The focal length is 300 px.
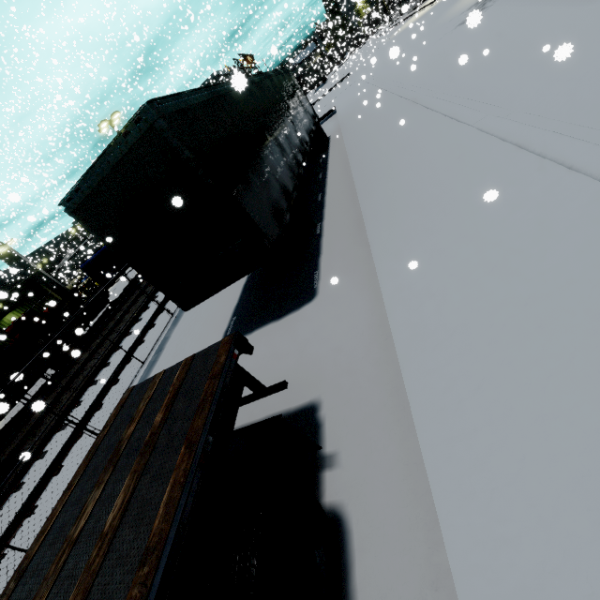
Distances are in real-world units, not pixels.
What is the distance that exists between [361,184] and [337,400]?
5.58 metres

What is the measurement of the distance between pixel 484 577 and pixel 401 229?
417 cm

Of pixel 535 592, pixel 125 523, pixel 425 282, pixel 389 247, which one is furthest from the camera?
pixel 389 247

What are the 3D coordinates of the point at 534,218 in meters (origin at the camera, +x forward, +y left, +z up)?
(3.31, -2.59, 0.90)

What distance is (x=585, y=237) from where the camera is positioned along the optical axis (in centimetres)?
279

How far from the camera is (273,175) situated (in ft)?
22.6

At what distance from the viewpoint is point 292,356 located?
16.7 ft

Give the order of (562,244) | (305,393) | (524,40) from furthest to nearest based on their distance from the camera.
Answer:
(524,40), (305,393), (562,244)

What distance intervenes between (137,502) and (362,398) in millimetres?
2427

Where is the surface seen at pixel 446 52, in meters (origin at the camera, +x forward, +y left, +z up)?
(13.16, -6.43, 10.87)

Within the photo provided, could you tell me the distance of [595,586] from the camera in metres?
1.47

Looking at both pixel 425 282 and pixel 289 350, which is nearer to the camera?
pixel 425 282

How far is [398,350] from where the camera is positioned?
3.19 m

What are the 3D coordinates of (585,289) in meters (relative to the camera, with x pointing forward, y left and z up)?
(2.47, -2.35, 0.09)

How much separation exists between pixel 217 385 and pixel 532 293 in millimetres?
2981

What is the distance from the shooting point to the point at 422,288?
363cm

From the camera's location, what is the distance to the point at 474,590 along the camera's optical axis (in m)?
1.72

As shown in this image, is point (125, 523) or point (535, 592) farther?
point (125, 523)

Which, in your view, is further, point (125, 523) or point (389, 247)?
point (389, 247)

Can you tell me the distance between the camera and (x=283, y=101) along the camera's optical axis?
11141 mm

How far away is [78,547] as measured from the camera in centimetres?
233

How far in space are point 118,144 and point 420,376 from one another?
16.9 ft

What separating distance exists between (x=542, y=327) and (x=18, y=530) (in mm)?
9091
